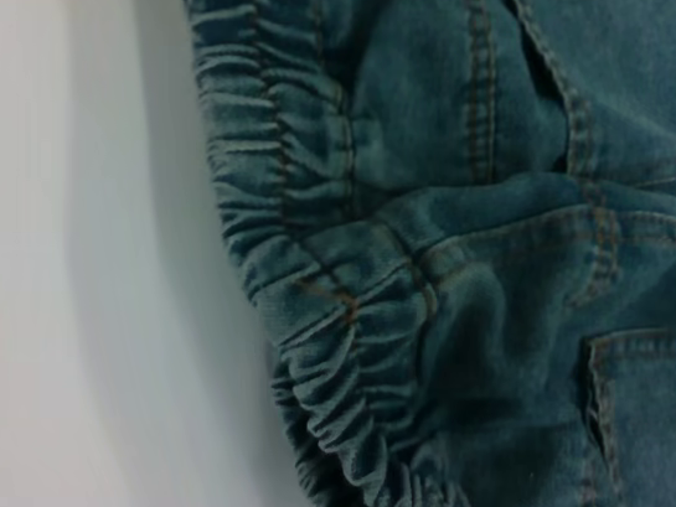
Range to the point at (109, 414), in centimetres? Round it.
18 cm

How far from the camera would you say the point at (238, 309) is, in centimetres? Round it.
20 cm

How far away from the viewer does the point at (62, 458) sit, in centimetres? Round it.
17 cm

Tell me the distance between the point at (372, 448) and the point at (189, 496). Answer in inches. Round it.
2 in

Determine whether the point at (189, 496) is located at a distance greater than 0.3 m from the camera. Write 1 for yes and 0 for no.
0

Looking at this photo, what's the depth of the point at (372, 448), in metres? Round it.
0.20 m

